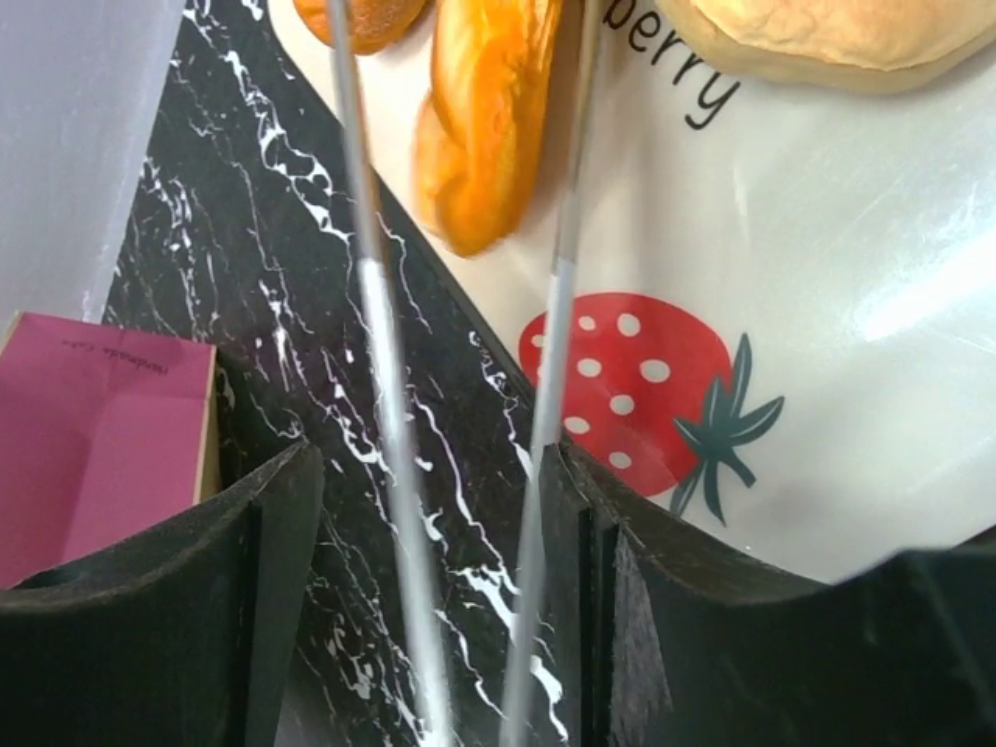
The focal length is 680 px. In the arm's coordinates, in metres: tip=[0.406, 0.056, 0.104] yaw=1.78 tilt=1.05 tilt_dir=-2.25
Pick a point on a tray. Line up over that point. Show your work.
Tray: pixel (895, 313)
Where the gripper would land: (645, 407)
Offset right in the picture ≈ 0.066 m
Offset up in the picture ≈ 0.032 m
Picture right, in the arm's axes = (cos(yaw), sin(yaw)) = (cos(1.78), sin(1.78)) = (-0.208, 0.978)
Picture up, in the arm's axes = (-sin(yaw), cos(yaw)) = (-0.978, -0.208)
Move = offset right · picture right + offset up · picture up = 0.066 · (-0.208, 0.978) + 0.032 · (-0.978, -0.208) = (-0.045, 0.058) m
Goal = tip + move = (0.406, 0.056) + (-0.045, 0.058) = (0.361, 0.114) m
Length of the move = √((-0.045)² + 0.058²) = 0.073 m
Lined up before the move (within 0.02 m)? 0.073 ≥ 0.02, so no
